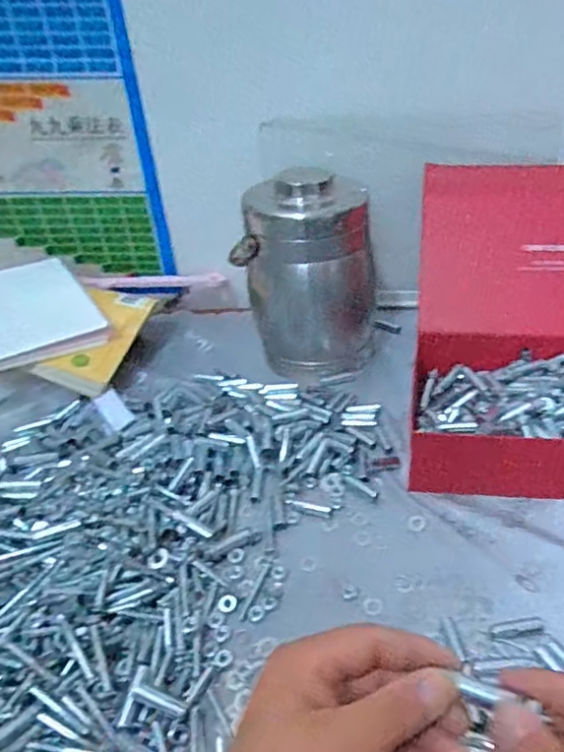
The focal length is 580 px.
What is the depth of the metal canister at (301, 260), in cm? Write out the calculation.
Opposite edges: (301, 167), (301, 378)
Actual size ≈ 25.7 cm
Size in the image = 378 - 167 = 211 px
Distance = focal length · actual size / size in the image = 580 · 25.7 / 211 = 70.6 cm
